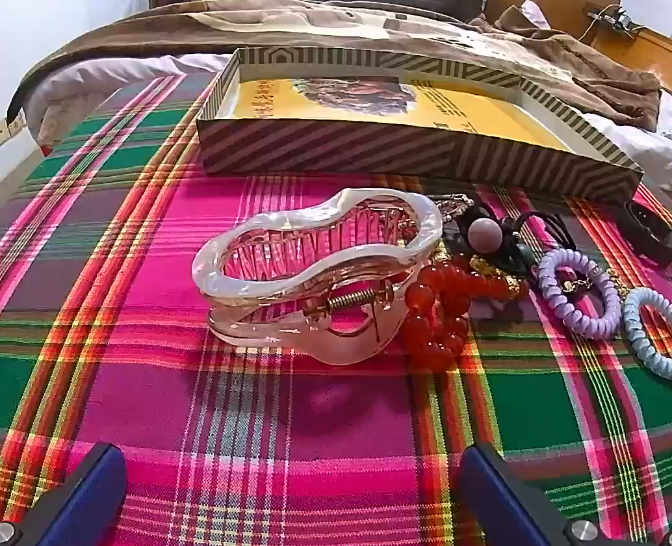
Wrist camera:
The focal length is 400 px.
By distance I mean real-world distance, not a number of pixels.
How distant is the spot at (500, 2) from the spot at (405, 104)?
228.9 centimetres
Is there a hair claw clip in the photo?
Yes, there is a pale, translucent hair claw clip in the photo.
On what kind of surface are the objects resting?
A colourful plaid cloth
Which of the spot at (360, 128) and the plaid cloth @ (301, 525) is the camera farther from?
the spot at (360, 128)
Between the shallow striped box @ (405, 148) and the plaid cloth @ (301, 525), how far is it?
19.5 centimetres
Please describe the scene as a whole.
A pale hair claw clip lies on a brightly coloured plaid cloth, beside red beads, dark cords and coiled hair ties in lilac and light blue. Behind them is a shallow striped box with a yellow printed interior, and rumpled bedding is visible in the background. The two dark tips of a gripper appear at the bottom of the view.
